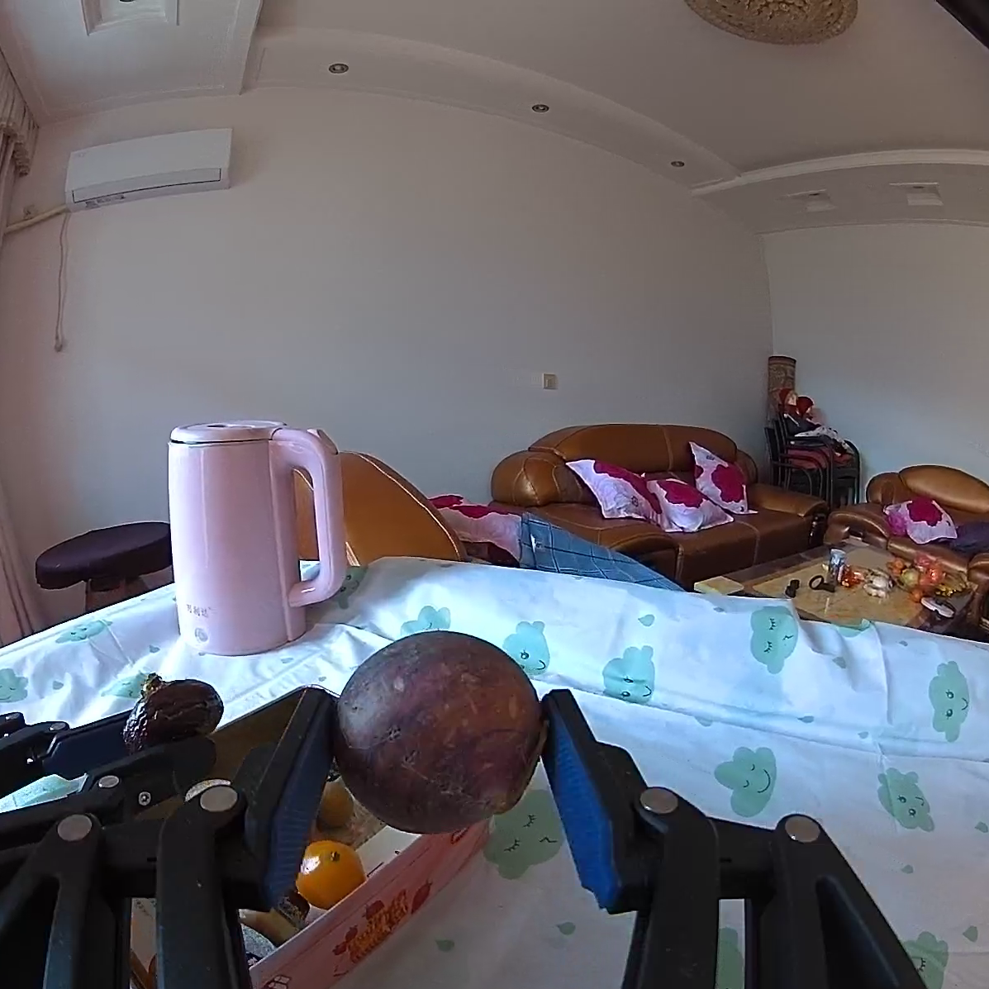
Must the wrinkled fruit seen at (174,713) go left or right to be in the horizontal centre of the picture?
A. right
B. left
A. right
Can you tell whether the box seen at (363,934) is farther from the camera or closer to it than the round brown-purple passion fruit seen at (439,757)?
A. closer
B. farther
B. farther
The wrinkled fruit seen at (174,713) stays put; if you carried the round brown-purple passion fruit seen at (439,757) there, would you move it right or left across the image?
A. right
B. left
B. left
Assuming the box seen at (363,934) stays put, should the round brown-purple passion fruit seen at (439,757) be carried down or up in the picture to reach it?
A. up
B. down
B. down
